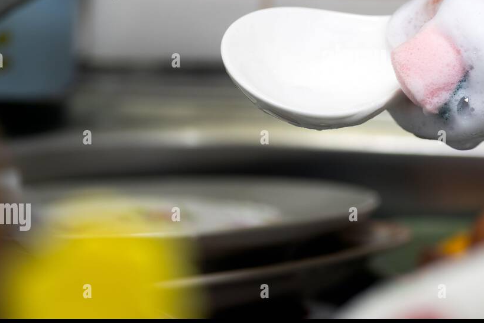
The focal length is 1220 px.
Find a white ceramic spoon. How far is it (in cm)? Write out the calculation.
Location: (312, 64)
Endpoints: (220, 48), (395, 80)
Size in the image = √((395 - 220)² + (80 - 48)²) = 178 px
Real size ≈ 6.7 cm
Distance = focal length × real size / size in the image = 1220 × 6.7 / 178 = 45.9 cm
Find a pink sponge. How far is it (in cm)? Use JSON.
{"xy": [438, 51], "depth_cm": 43.3}
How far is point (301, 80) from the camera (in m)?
0.459
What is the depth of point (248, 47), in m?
0.457
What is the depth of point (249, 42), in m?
0.460
